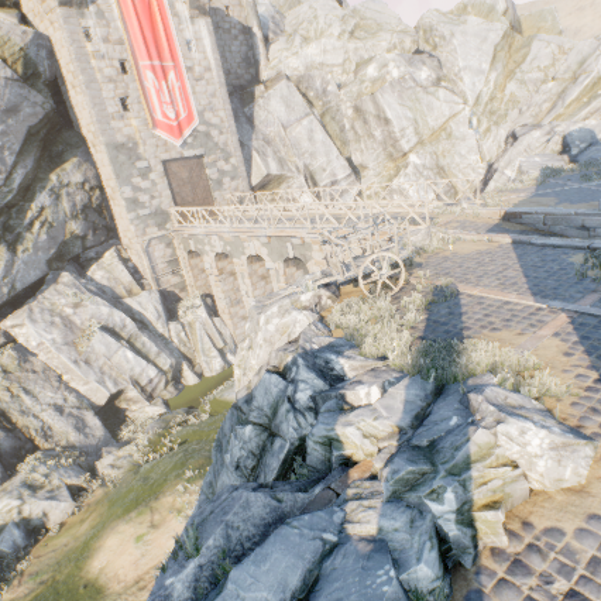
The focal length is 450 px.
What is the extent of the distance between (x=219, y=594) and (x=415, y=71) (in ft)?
122

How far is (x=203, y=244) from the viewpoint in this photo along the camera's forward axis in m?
27.7

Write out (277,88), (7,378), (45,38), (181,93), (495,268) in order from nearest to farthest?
(495,268)
(7,378)
(45,38)
(181,93)
(277,88)

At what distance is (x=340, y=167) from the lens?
115 feet

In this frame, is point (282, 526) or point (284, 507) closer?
point (282, 526)

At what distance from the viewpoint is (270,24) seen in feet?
122

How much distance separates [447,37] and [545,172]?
1710 centimetres

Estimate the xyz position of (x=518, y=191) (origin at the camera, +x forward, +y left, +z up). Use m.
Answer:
(21.16, -10.70, 5.34)

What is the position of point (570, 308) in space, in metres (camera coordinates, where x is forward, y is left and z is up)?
(8.54, -5.44, -0.15)

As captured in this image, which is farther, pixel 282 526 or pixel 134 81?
pixel 134 81

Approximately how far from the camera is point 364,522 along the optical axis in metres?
4.60

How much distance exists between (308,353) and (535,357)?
12.9 feet

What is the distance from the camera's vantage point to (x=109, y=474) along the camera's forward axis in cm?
1988

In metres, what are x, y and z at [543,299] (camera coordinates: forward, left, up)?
(9.14, -5.22, 0.02)

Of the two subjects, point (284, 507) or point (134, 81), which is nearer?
point (284, 507)

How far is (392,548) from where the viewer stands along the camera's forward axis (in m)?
4.27

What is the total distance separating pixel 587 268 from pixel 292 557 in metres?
9.18

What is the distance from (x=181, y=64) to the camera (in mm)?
28621

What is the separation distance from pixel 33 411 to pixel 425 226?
1965 cm

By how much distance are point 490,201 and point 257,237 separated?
11.6 metres

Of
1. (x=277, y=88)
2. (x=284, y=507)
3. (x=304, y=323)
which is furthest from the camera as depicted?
(x=277, y=88)

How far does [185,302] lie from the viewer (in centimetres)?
2937

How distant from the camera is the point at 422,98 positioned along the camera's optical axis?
33.6m
